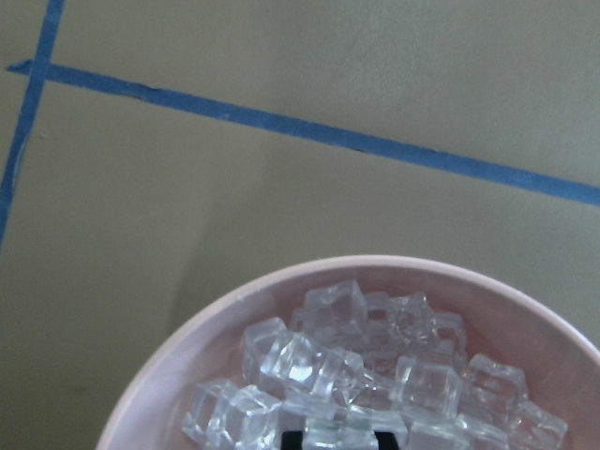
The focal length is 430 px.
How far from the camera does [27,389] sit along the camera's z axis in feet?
0.81

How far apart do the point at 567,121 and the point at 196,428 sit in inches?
9.84

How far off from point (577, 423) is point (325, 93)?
19.6cm

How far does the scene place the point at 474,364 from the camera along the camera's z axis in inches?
7.67

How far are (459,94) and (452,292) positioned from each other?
0.421ft

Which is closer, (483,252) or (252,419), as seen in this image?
(252,419)

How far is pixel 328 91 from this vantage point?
246 mm

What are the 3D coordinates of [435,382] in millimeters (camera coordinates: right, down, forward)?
(58, 69, 187)

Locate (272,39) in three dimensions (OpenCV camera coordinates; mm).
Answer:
(-16, -105, 248)

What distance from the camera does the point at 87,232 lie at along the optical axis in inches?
9.77

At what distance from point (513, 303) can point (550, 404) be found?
0.07 meters

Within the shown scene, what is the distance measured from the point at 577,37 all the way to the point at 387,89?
0.11 m

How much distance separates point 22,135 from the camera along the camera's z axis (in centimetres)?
25.1

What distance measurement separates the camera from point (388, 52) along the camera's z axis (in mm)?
245

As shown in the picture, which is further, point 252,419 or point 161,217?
point 161,217

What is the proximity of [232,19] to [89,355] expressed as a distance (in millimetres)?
209

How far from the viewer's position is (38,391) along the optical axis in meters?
0.25

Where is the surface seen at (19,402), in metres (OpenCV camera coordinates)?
(-0.161, 0.102, 0.246)

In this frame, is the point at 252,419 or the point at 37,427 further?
the point at 37,427

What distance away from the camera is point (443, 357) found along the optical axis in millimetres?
191

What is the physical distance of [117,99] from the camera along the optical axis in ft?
0.82
